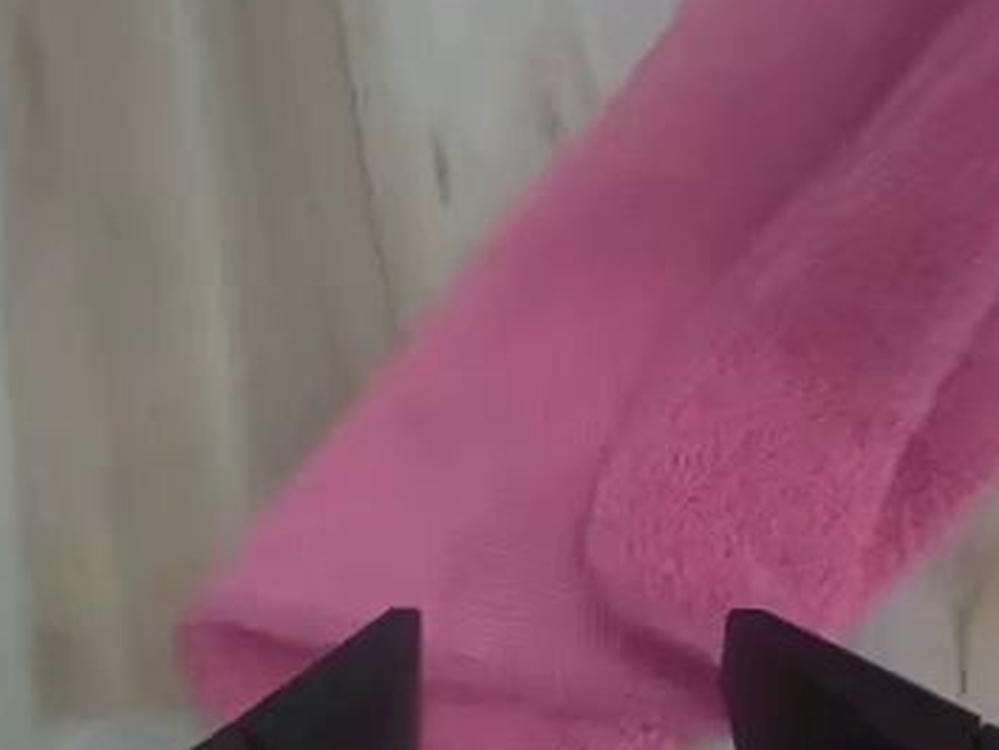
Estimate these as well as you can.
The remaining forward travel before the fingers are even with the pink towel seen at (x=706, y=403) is 0.069m.
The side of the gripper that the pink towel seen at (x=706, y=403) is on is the right.
